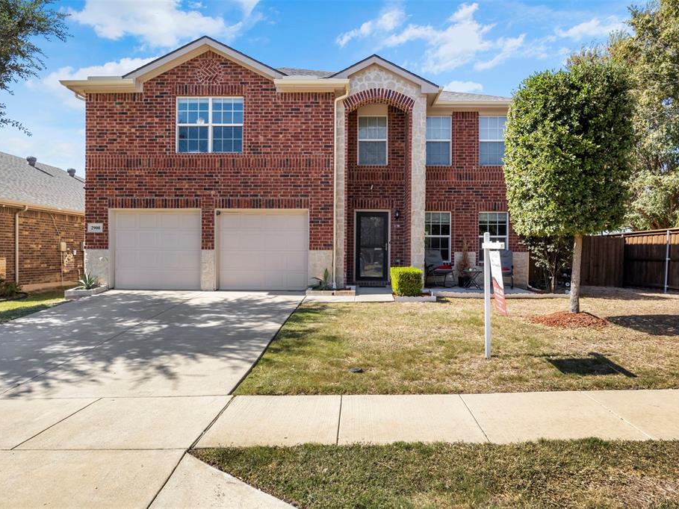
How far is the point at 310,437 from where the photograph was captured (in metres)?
3.44

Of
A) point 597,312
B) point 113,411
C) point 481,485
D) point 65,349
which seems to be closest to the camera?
point 481,485

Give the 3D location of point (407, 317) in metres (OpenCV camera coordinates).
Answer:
(1.40, 1.29, 8.39)

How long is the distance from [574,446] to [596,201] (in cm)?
543

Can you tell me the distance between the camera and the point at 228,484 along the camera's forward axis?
2.83 m

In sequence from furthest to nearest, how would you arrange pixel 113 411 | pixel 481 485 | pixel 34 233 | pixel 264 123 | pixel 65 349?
1. pixel 34 233
2. pixel 264 123
3. pixel 65 349
4. pixel 113 411
5. pixel 481 485

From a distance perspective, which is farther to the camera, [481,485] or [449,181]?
[449,181]

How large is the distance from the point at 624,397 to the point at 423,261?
8091mm

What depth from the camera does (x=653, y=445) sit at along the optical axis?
3.18 meters

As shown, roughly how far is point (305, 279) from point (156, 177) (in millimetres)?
5160

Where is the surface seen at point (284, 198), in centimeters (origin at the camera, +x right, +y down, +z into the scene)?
(-157, -161, 1181)

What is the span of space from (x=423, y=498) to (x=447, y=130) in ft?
41.3

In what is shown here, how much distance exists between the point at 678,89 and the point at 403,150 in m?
12.2

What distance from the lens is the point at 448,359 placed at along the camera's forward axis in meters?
5.58

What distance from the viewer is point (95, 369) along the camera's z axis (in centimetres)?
546

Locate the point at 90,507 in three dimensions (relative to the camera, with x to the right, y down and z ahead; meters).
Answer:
(-1.55, 1.58, 2.63)

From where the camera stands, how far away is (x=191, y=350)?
20.5 ft

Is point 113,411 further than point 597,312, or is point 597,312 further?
point 597,312

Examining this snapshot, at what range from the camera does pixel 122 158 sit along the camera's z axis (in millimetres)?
12069

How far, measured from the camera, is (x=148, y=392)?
463cm

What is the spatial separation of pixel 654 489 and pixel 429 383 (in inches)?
91.7

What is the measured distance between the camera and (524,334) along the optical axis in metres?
6.90

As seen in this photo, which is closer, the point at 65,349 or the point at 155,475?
the point at 155,475
